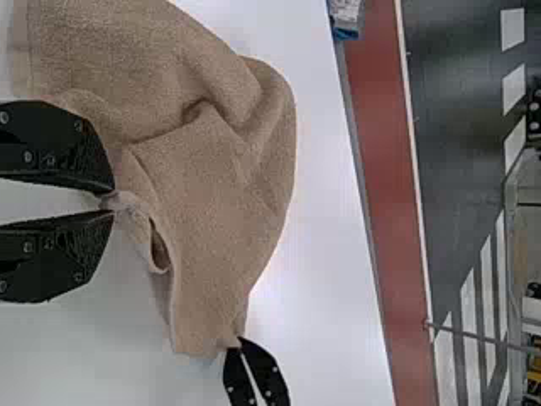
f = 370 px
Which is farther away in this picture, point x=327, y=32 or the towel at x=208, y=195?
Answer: Point x=327, y=32 is deeper.
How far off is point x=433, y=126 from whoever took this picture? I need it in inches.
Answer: Somewhere near 135.7 in.
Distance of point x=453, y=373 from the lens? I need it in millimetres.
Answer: Somewhere near 4268 mm.
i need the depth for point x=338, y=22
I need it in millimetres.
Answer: Roughly 1969 mm from the viewpoint.
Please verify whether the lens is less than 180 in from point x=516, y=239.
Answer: Nope
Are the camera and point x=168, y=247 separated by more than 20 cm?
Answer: Yep
